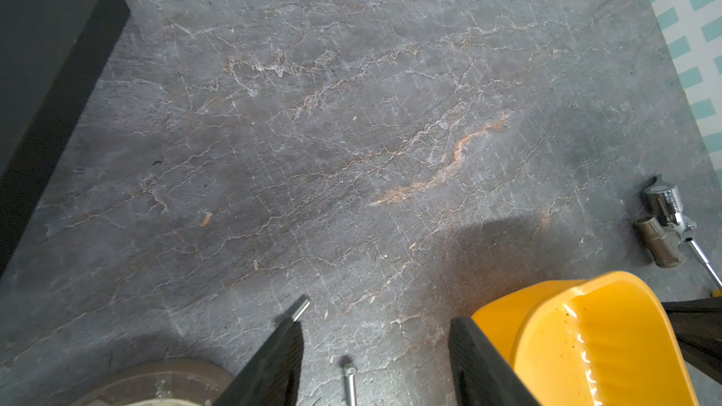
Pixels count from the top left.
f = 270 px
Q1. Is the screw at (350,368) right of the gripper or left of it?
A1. Left.

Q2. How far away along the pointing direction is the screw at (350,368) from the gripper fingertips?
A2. 1.6 inches.

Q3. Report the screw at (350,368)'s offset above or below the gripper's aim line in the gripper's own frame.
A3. Down 3.5 inches.

